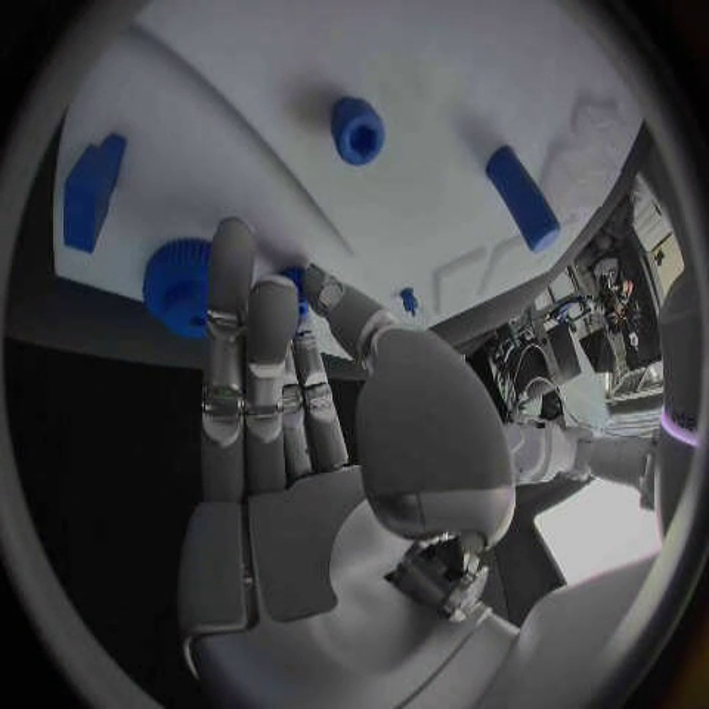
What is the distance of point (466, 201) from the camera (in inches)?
3.43

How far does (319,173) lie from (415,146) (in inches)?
1.48

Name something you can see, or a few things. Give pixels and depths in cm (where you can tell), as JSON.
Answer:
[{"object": "block", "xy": [93, 191]}, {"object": "short cylinder", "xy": [520, 197]}, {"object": "blue gear", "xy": [176, 285], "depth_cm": 7.4}]

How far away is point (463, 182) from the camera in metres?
0.07

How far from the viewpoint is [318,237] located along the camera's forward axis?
9.9 centimetres

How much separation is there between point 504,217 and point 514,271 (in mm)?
129

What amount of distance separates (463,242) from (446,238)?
0.02 meters

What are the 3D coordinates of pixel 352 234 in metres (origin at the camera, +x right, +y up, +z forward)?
(0.002, 0.050, 0.097)

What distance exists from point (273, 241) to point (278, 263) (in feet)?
0.05

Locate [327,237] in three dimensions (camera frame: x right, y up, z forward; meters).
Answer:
(-0.012, 0.051, 0.102)

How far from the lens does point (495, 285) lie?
0.22 m

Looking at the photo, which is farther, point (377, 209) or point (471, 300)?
point (471, 300)

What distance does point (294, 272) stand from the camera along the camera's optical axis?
11.3 centimetres

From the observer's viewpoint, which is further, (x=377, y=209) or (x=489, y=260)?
(x=489, y=260)

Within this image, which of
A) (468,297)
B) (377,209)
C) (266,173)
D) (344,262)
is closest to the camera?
(266,173)

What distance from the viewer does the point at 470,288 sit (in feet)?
0.67

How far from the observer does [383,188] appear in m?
0.08

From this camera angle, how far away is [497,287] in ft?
0.76
